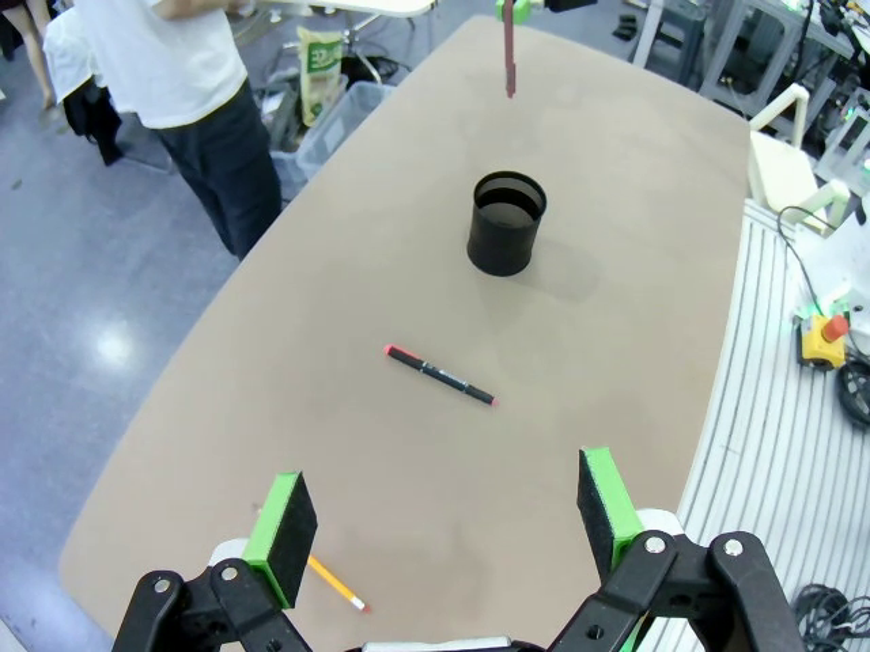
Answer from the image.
The pen holder @ column 509, row 197 width? Roughly is fine.

7 cm

Which sits further from the lens, the yellow pencil @ column 351, row 598 or the pen holder @ column 509, row 197?

the pen holder

What's the overall length of the pen holder @ column 509, row 197? Roughly is fine.

12 cm

How long would a straight line from the yellow pencil @ column 351, row 598 to the black pen @ column 390, row 349 be? Roughly is fine.

27 cm

Distance of the black pen @ column 390, row 349 from the lens? Roughly is fine.

55 cm

